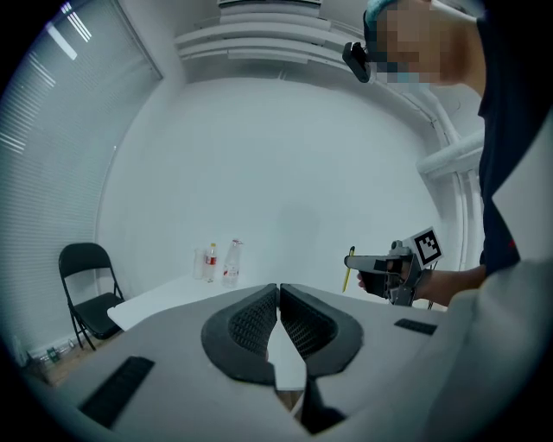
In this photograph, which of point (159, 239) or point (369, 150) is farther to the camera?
point (369, 150)

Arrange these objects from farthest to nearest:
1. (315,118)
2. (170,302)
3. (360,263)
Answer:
(315,118) > (170,302) > (360,263)

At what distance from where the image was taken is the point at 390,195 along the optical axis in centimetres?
89.2

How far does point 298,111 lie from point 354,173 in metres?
0.723

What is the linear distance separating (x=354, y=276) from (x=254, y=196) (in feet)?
2.958

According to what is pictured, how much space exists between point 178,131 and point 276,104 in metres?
0.924

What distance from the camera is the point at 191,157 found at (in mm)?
849

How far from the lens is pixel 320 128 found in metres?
0.924

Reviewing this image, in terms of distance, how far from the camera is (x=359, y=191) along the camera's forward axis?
87.7cm

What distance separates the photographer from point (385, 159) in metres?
0.931

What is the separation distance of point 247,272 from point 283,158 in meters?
0.817

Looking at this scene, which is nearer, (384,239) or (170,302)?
(170,302)

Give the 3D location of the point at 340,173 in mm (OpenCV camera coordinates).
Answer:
(466, -355, 884)

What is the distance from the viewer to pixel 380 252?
0.836 metres

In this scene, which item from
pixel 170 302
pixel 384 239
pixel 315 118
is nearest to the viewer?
pixel 170 302

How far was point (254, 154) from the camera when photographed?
2.862 ft

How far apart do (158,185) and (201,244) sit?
0.635 metres

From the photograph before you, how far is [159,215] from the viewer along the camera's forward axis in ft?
2.581

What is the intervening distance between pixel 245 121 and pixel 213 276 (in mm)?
1205

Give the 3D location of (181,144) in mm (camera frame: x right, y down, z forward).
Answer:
(-812, -643, 858)

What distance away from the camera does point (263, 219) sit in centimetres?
82.5

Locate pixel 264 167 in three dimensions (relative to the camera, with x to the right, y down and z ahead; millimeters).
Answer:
(-87, -367, 863)
